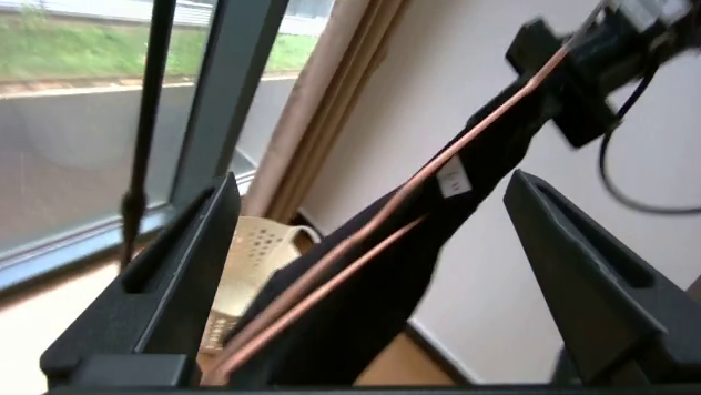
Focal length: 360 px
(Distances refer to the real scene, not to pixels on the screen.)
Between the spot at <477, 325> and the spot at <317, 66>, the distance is 1214 mm.
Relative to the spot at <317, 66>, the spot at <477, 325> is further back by 575 mm.
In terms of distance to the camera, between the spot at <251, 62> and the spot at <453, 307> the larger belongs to the spot at <453, 307>.
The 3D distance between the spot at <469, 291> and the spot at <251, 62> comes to 1195 mm.
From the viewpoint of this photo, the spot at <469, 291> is 1477 mm away.
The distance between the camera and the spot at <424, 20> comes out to 1067 mm.
